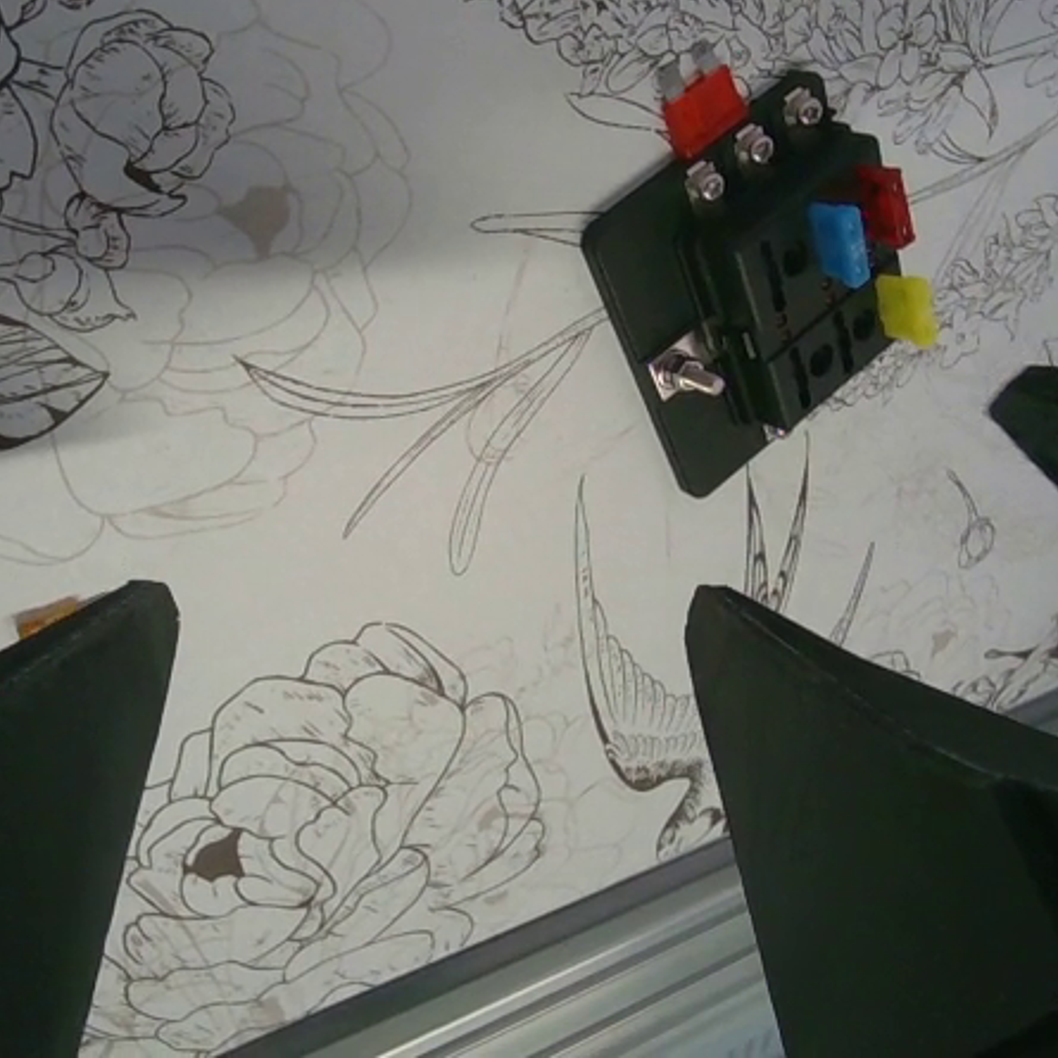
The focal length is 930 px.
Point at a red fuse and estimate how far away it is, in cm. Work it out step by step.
Pixel: (883, 200)
Opposite edges: (877, 166), (892, 248)
Apparent size = sqrt((892 - 877)^2 + (248 - 166)^2) = 83 px
Actual size: about 1.9 cm
Depth = focal length * actual size / apparent size = 930 * 1.9 / 83 = 21.3 cm
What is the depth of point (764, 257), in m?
0.208
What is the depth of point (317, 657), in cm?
21.9
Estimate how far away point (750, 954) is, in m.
0.384
